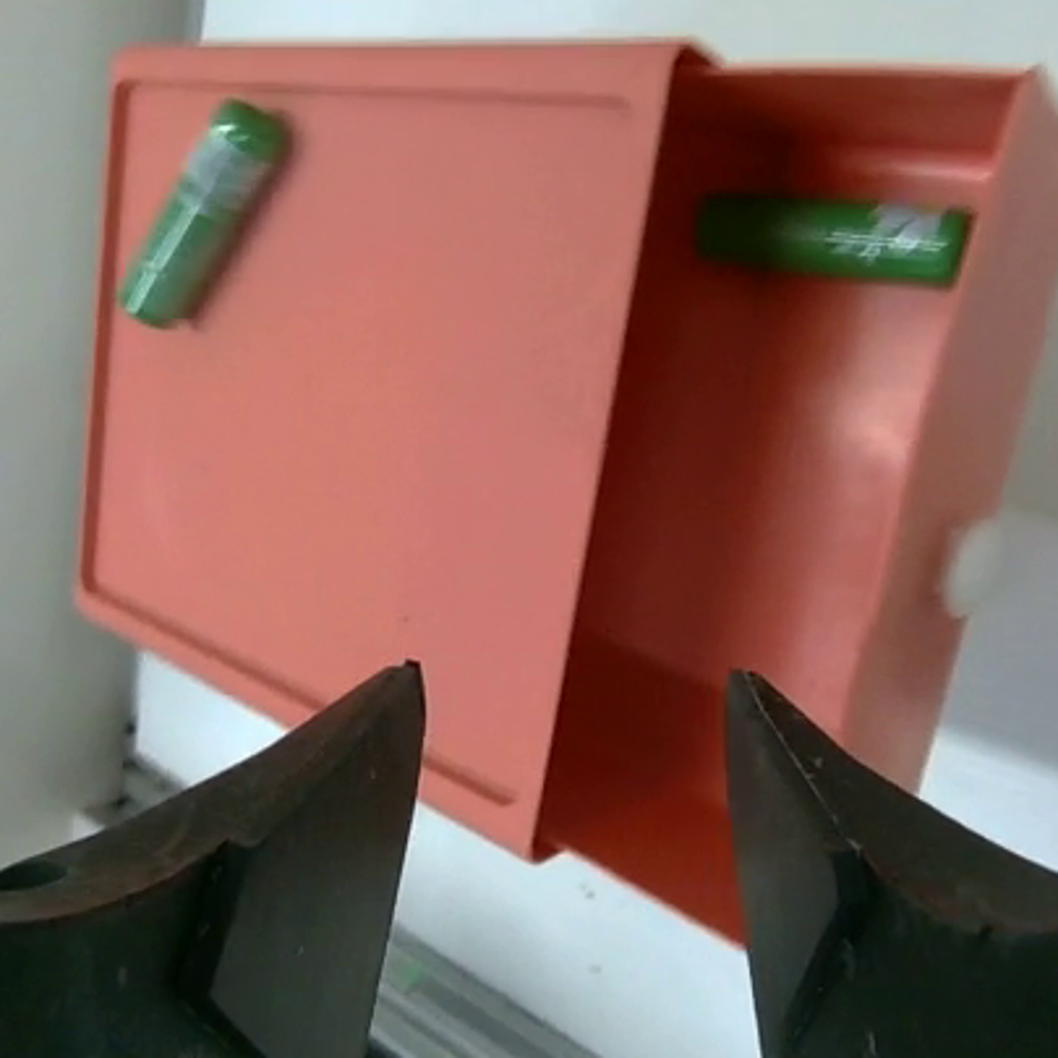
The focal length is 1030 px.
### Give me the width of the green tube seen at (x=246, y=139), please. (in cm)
1.9 centimetres

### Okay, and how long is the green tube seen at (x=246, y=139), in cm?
7.0 centimetres

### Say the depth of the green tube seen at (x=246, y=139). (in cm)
26.8 centimetres

